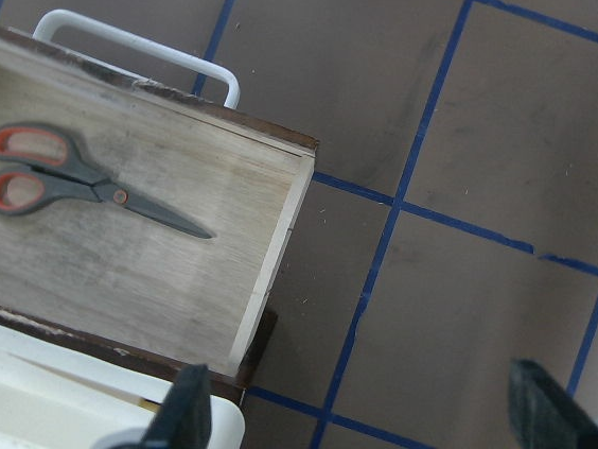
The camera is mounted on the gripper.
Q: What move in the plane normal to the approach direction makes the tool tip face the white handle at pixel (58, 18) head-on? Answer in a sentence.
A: That's 21.9 centimeters left and 17.3 centimeters up.
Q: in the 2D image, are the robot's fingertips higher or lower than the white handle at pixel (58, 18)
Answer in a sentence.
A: In the 2D image, the robot's fingertips appear lower than the white handle at pixel (58, 18).
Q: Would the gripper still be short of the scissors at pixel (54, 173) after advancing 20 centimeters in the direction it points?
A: Yes
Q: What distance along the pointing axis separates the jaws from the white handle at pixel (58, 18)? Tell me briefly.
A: Roughly 24.3 centimeters ahead of the tips.
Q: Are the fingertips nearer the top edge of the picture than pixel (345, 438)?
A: Yes.
